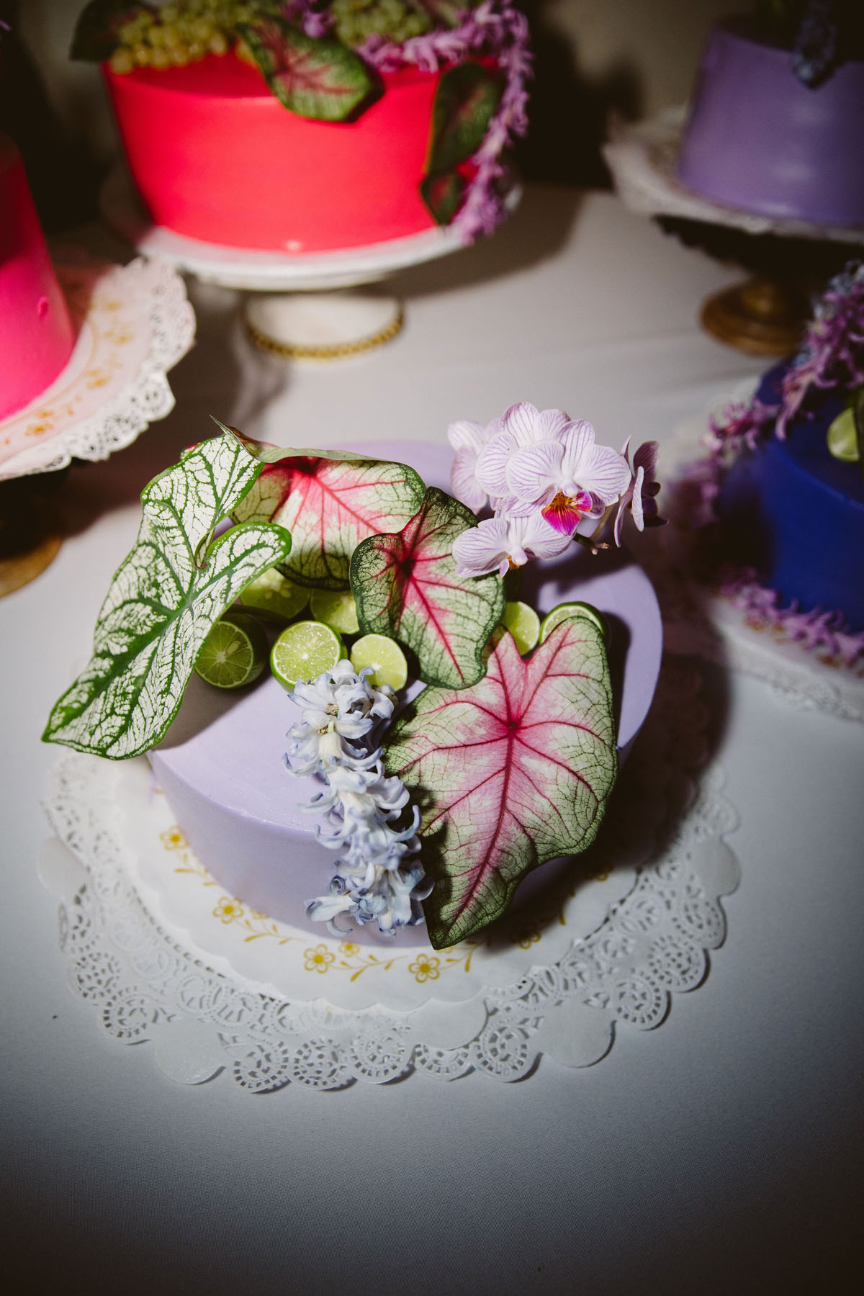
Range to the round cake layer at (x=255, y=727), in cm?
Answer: about 52.2 cm
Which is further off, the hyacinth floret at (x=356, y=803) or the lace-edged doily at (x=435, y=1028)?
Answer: the lace-edged doily
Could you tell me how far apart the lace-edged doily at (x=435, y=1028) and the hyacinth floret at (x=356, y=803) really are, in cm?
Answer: about 15.6 cm
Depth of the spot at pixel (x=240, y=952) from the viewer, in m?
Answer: about 0.552 m
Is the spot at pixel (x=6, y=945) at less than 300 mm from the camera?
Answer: nope
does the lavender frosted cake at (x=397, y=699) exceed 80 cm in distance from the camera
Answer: nope
